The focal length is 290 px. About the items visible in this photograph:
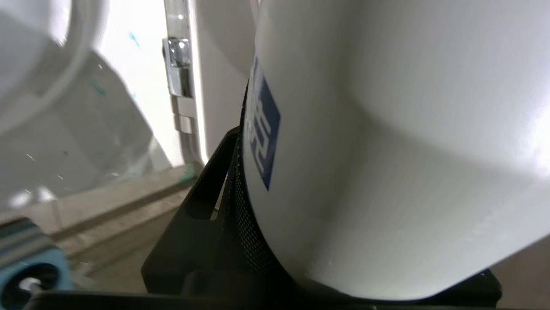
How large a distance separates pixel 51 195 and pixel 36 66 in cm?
12.2

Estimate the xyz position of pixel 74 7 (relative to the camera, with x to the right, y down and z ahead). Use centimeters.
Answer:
(-18.8, -13.8, 27.1)

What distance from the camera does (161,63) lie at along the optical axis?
31.1 centimetres

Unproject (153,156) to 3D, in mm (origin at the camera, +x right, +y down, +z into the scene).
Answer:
(-139, 1, 333)

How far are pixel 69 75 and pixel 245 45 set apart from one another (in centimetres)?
16.6

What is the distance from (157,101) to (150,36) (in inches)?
2.60

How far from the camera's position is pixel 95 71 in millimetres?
275

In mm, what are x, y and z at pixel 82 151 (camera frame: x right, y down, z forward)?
(-189, -4, 285)

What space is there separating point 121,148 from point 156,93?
0.225 feet

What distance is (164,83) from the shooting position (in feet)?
1.05

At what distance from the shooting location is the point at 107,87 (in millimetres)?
284

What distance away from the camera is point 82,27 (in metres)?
0.27

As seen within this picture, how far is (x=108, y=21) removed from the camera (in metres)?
0.27

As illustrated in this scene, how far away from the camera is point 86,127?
0.929ft

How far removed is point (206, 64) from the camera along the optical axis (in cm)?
29.3

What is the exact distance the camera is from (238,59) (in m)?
0.27

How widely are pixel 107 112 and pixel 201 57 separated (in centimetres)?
10.9

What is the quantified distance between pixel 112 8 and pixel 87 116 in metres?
0.10
